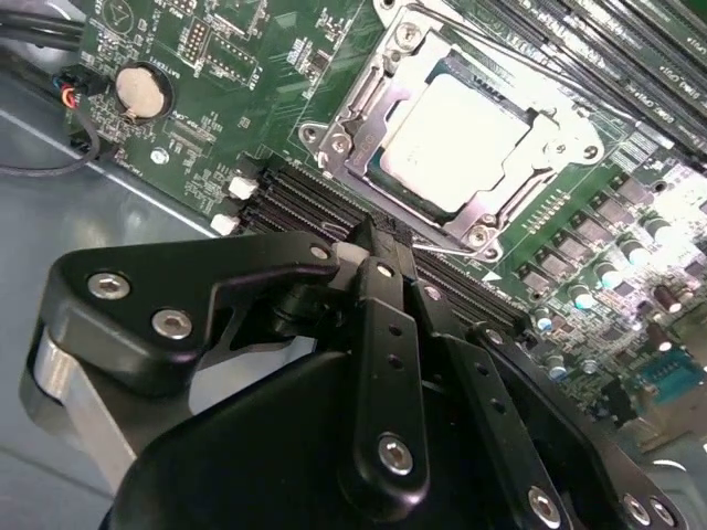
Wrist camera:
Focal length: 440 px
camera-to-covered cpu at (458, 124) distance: 16.1 centimetres
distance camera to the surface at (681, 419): 19.9 centimetres
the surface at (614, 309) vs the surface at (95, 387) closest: the surface at (95, 387)
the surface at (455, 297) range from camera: 20.8 centimetres
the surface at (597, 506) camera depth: 8.0 centimetres
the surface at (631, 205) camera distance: 17.4 centimetres
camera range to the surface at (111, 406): 6.4 centimetres
